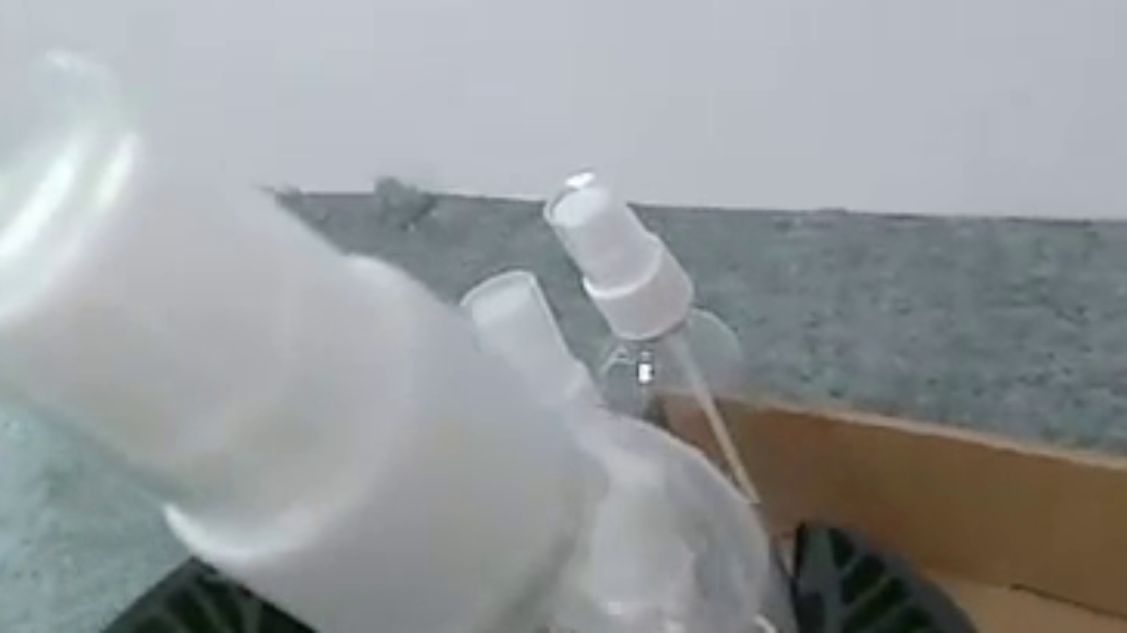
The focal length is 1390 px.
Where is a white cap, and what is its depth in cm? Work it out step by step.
Pixel: (640, 288)
Edges: (568, 181), (669, 332)
Size in pixels = sqrt((669 - 568)**2 + (332 - 181)**2) = 182 px
Actual size ~ 4.5 cm
Depth = focal length * actual size / size in pixels = 1390 * 4.5 / 182 = 34.4 cm
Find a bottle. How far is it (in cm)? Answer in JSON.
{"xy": [668, 356], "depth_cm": 35.2}
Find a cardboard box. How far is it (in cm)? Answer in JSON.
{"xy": [1082, 557], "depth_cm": 34.8}
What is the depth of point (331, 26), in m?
0.629
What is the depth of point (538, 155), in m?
0.616
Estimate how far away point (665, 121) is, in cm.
57.3
